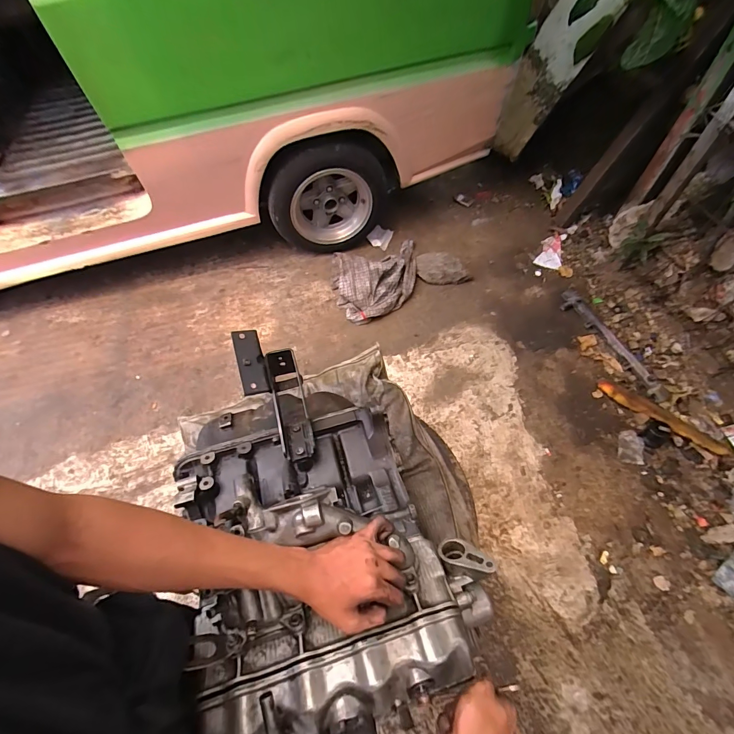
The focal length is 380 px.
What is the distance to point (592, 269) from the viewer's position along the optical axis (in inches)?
65.25

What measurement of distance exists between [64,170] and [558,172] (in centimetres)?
222.8

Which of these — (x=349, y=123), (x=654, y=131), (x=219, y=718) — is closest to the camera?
(x=219, y=718)

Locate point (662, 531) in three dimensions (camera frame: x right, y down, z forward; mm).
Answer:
(919, 510, 1183)

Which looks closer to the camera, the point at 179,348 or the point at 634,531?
the point at 634,531

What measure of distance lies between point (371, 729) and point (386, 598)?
0.487 feet

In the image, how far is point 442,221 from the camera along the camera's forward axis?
1.884 metres

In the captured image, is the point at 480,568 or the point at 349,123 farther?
the point at 349,123

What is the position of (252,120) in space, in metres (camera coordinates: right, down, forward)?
(-0.379, -0.818, 1.265)

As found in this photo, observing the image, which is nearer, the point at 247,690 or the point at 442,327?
the point at 247,690

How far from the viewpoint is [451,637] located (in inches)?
17.47

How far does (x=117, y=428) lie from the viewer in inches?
54.61

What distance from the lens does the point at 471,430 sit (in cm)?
138.5

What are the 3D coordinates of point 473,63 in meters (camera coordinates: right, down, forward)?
(0.366, -1.046, 1.313)

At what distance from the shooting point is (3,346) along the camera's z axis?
154.5 centimetres

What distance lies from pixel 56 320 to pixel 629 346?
2.322 metres

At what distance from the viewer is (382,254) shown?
69.35 inches

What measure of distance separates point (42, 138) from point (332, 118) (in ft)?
3.926

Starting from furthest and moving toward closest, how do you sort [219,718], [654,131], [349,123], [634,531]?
[654,131], [349,123], [634,531], [219,718]

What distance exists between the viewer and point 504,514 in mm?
1253

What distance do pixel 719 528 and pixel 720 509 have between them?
2.43 inches

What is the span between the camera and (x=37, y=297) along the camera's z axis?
5.444 feet

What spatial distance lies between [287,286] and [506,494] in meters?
1.215
